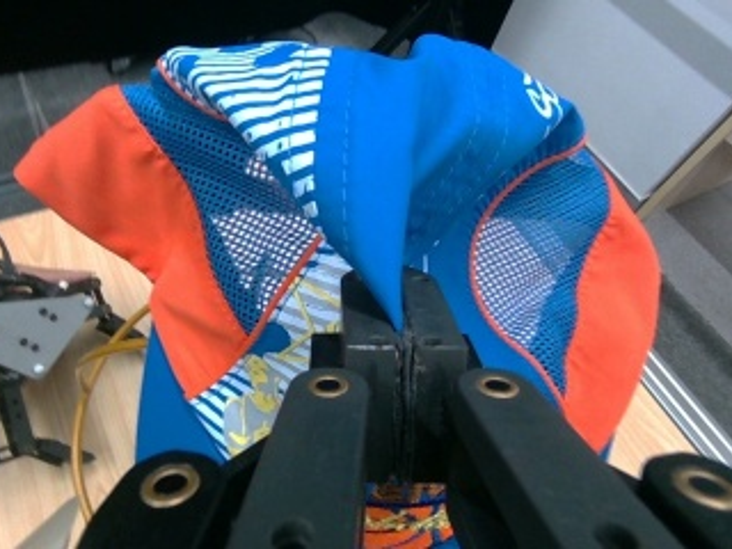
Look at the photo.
Going straight from the surface at [694, 46] to the surface at [268, 264] covers 140 cm.
As the crow flies, the surface at [271, 232] to the surface at [566, 188] is 8 cm.
From where the picture was taken, the surface at [271, 232] is about 13 cm away.
Measured in 3D, the distance from the surface at [129, 60] to the surface at [600, 232] is 164 cm.
In camera coordinates, the surface at [268, 264] has a depth of 13 cm.
Between the surface at [600, 232] and the surface at [129, 60], the nearer to the camera turns out to be the surface at [600, 232].
The range from the camera to the surface at [566, 188] is 14 cm.
